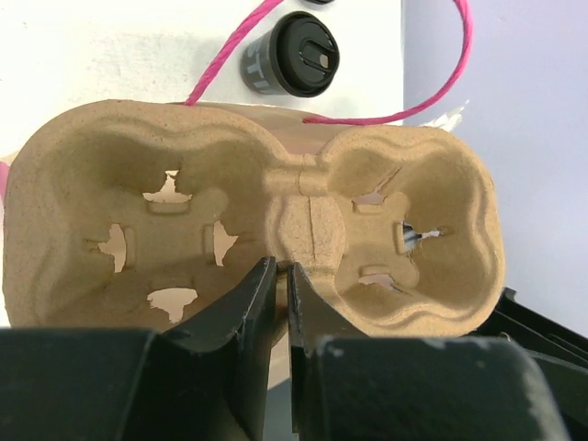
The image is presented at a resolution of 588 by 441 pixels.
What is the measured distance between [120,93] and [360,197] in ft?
0.980

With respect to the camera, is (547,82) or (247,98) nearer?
(247,98)

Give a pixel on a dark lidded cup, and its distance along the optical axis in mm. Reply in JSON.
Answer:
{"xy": [289, 66], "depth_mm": 381}

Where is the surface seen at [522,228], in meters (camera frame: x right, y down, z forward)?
(0.398, 0.006, 0.619)

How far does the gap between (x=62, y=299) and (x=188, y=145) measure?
0.250 feet

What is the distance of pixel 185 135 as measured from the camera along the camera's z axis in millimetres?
145

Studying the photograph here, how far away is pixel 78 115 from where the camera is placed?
130mm

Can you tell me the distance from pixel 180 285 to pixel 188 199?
0.041 metres

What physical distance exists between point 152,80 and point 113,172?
0.932 ft

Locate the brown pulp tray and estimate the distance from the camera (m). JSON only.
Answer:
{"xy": [257, 211], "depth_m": 0.165}

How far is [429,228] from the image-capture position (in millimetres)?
216

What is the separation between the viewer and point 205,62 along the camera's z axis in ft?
1.396

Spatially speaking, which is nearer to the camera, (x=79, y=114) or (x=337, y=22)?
(x=79, y=114)

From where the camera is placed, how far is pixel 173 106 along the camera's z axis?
0.144m

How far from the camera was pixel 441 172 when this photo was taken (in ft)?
0.656

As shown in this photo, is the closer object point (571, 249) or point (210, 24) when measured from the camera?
point (210, 24)

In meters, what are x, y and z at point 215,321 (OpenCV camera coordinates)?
(-0.017, 0.022, 0.082)

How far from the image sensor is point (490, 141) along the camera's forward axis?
62.8cm

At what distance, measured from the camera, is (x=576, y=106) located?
526 mm
